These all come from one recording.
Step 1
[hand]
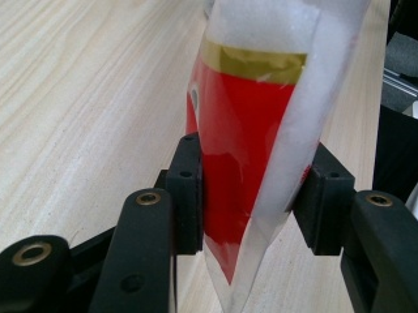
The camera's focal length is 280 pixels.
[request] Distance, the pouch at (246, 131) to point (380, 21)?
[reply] Point (380, 21) lies at a distance from the pouch at (246, 131) of about 0.343 m.
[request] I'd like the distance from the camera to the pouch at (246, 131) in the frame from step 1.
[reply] The distance between the lens and the pouch at (246, 131) in the frame from step 1 is 0.072 m.
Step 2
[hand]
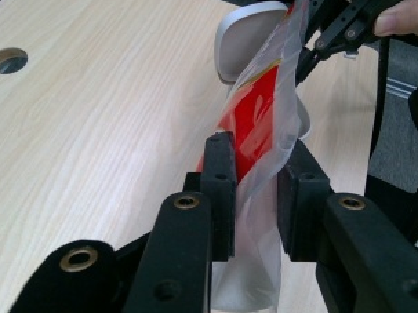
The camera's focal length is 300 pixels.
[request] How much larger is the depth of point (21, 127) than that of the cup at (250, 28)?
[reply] Point (21, 127) is farther from the camera than the cup at (250, 28) by 0.140 m.
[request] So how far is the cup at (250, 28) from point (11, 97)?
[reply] A straight line from the cup at (250, 28) to point (11, 97) would be 0.334 m long.
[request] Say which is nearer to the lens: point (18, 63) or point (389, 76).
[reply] Out of point (18, 63) and point (389, 76), closest to the camera is point (18, 63).
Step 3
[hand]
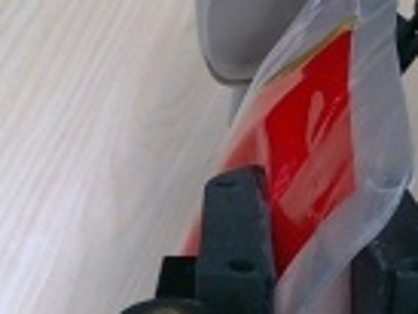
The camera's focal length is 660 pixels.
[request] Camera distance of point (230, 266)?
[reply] The z-distance from the camera to point (230, 266) is 0.086 m.
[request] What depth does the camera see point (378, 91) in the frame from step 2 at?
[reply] The distance between the lens and point (378, 91) in the frame from step 2 is 0.425 m.
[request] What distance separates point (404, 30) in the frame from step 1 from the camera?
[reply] Point (404, 30) in the frame from step 1 sits 1.165 m from the camera.
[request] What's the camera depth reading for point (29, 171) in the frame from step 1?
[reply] As far as I can tell, point (29, 171) in the frame from step 1 is 0.178 m from the camera.
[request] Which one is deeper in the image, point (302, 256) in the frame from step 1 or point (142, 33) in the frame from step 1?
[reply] Between point (142, 33) in the frame from step 1 and point (302, 256) in the frame from step 1, the object deeper in the scene is point (142, 33) in the frame from step 1.
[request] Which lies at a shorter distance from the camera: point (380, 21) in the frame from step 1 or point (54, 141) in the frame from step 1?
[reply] Measured from the camera, the closer of point (380, 21) in the frame from step 1 and point (54, 141) in the frame from step 1 is point (54, 141) in the frame from step 1.
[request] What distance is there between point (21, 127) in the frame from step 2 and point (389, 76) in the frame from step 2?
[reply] From point (21, 127) in the frame from step 2 to point (389, 76) in the frame from step 2 it is 1.385 m.
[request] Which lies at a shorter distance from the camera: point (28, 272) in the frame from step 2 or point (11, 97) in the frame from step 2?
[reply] When point (28, 272) in the frame from step 2 and point (11, 97) in the frame from step 2 are compared by distance to the camera, the closer is point (28, 272) in the frame from step 2.
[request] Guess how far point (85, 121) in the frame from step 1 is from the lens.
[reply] From where the picture was taken, point (85, 121) in the frame from step 1 is about 0.198 m away.
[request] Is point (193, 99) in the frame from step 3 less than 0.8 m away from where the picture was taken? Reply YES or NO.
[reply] YES.
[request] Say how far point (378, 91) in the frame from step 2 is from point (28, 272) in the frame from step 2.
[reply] Measured point to point, point (378, 91) in the frame from step 2 and point (28, 272) in the frame from step 2 are 0.497 m apart.
